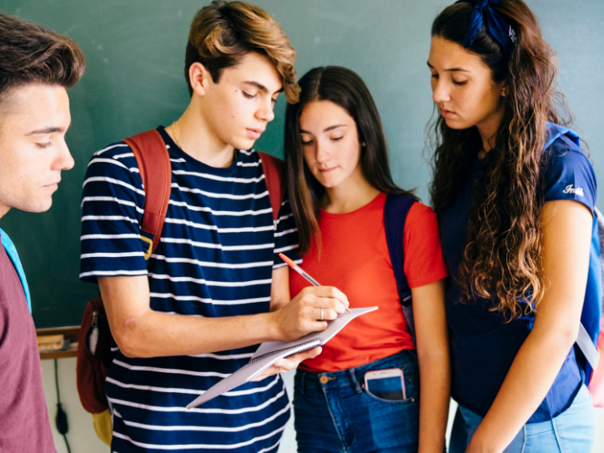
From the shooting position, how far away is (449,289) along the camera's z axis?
1.38m

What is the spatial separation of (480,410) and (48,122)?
1.24 meters

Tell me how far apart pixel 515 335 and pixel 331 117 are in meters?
0.78

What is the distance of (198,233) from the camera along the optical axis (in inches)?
49.8

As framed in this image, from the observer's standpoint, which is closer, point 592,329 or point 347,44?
point 592,329

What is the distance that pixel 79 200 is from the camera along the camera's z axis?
1.60 metres

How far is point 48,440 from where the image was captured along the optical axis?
966 mm

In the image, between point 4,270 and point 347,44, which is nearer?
point 4,270

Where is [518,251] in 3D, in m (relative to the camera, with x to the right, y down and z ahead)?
(0.50, 0.06, 1.14)

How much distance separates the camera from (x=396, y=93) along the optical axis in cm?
179

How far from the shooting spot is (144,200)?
120cm

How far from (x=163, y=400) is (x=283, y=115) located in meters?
1.03

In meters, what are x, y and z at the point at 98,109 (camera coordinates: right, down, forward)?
(-0.68, -0.39, 1.57)

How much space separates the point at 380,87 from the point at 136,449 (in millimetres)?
1417

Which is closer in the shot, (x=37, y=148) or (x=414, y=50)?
(x=37, y=148)

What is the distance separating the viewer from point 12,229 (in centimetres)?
156

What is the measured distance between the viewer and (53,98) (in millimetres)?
912

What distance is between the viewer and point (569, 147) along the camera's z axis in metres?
1.17

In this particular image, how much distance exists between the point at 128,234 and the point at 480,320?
3.04 ft

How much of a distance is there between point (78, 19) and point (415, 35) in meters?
1.17

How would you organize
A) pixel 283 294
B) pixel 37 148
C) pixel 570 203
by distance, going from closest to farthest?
pixel 37 148, pixel 570 203, pixel 283 294

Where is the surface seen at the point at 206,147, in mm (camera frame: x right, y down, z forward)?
(-267, -221, 1321)

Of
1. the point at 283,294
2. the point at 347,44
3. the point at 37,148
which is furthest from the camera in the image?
the point at 347,44
